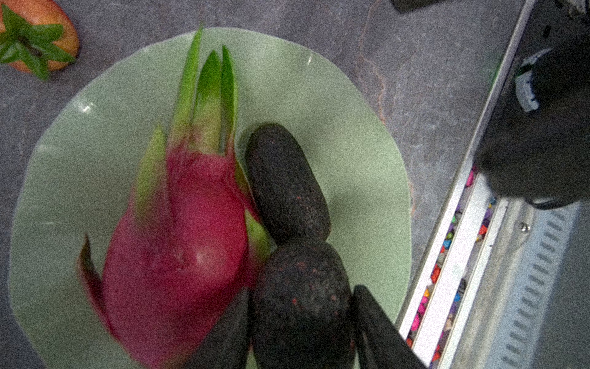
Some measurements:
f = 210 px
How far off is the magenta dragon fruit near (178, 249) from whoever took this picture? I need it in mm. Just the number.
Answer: 91
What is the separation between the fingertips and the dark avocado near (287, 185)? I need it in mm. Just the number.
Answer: 65
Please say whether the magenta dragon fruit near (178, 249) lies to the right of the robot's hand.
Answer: nope
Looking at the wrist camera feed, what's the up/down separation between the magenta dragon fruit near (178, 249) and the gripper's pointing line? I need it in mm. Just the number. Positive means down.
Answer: -22
